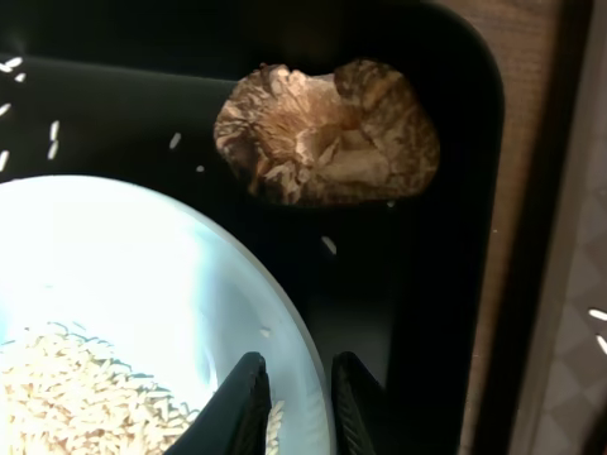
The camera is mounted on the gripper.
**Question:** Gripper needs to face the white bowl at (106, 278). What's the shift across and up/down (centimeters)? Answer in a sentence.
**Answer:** The gripper is lined up with the white bowl at (106, 278) once it moves 5.3 cm to the left and 0.9 cm up.

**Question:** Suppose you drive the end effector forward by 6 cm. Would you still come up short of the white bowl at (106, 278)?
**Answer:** No

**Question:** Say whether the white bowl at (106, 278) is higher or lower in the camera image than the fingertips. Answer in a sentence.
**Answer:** The white bowl at (106, 278) is higher in the camera image.

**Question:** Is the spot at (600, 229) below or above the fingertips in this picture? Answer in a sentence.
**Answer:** The spot at (600, 229) appears above the fingertips in the picture.

